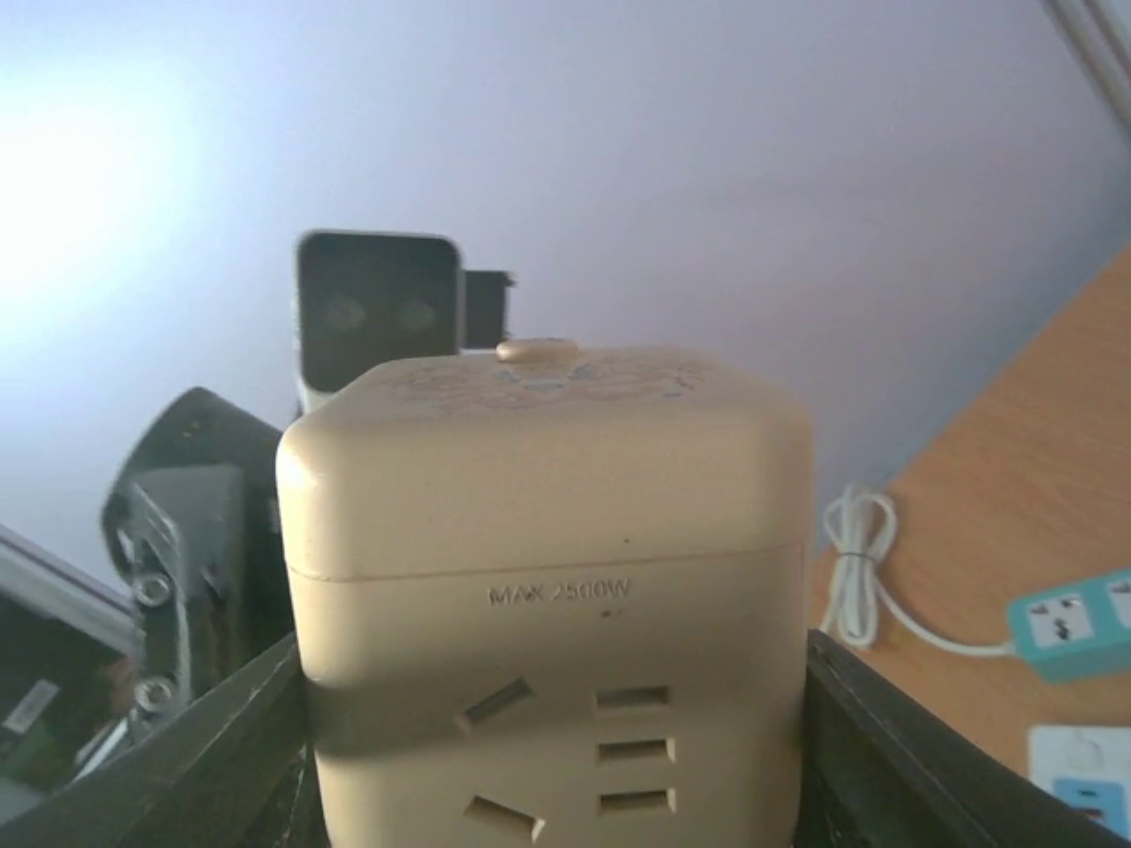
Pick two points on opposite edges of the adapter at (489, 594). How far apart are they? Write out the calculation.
Actual size ≈ 5.6 cm
Edge pixels: (292, 594), (806, 594)
Apparent size = 806 - 292 = 514 px
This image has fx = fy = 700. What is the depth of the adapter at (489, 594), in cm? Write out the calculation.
Distance = focal length * actual size / apparent size = 700 * 5.6 / 514 = 7.6 cm
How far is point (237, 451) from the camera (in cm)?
24.0
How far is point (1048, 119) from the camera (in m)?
0.657
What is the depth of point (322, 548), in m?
0.070
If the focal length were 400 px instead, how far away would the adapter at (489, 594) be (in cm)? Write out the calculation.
Distance = focal length * actual size / apparent size = 400 * 5.6 / 514 = 4.4 cm
